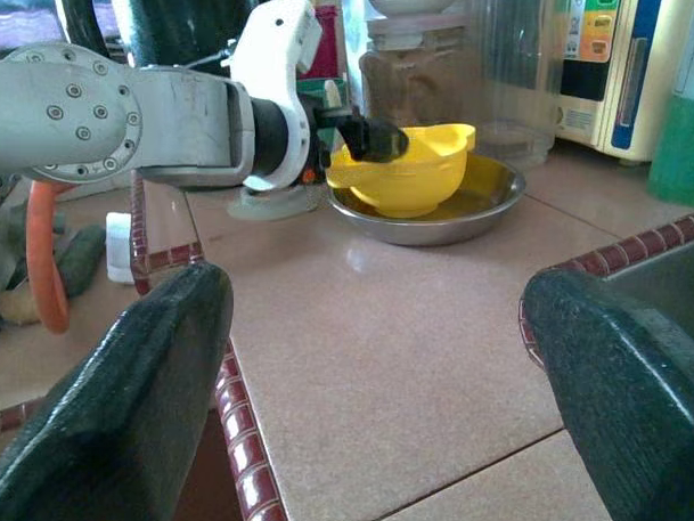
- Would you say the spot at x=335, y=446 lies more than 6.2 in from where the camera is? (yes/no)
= Yes
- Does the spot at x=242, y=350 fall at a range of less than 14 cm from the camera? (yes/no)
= No
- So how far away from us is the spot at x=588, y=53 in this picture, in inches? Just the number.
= 15.9
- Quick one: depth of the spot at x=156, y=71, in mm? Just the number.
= 218
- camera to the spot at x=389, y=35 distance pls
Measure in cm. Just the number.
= 46.1
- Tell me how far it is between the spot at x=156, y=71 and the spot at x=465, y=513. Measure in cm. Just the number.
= 23.8
